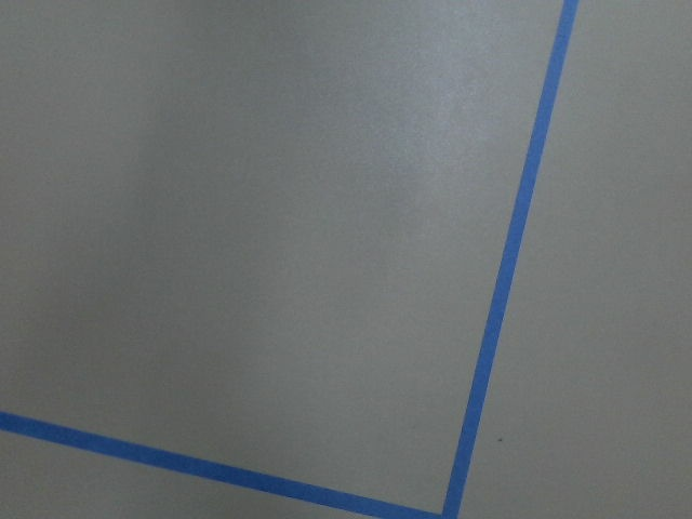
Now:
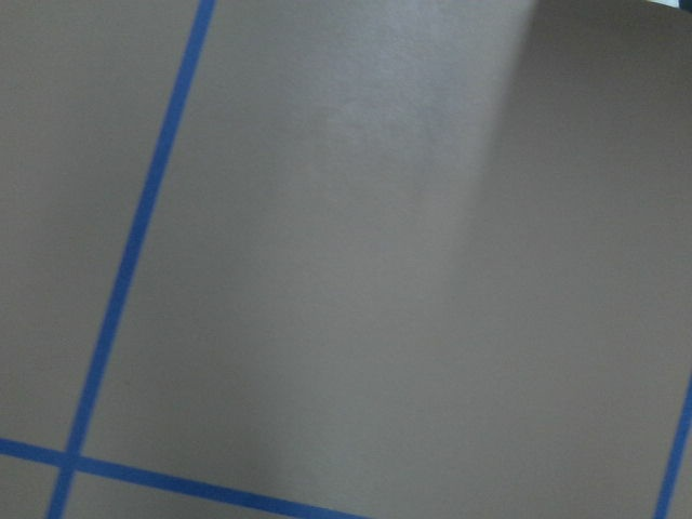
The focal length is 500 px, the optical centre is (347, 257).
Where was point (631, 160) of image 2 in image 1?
out of view
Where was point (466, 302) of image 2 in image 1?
out of view
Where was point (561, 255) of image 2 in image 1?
out of view
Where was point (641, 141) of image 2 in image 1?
out of view
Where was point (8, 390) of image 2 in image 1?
[366, 444]
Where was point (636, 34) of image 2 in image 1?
out of view
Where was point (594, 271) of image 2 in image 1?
out of view
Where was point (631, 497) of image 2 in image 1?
out of view
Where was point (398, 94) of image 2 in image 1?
out of view
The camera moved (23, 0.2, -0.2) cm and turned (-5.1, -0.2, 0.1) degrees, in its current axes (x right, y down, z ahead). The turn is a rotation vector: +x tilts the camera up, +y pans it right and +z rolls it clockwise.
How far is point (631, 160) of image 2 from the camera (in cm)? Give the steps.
Match in image 1: out of view, so can't triangulate
Estimated depth ≈ 36.0 cm
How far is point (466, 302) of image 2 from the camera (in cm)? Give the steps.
Match in image 1: out of view, so can't triangulate
Estimated depth ≈ 34.8 cm
